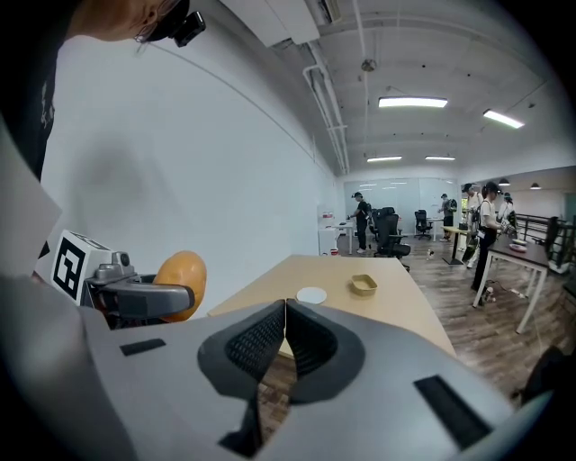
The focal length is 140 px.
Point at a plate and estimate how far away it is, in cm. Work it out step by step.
Position in the image: (311, 294)
Edges: (295, 295), (327, 295)
Size in the image = 327 - 295 = 32 px
Physical size ≈ 15.8 cm
Distance = focal length * physical size / size in the image = 140 * 15.8 / 32 = 69.1 cm
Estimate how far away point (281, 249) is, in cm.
120.5
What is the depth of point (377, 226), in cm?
218.9
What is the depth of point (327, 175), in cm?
329.8
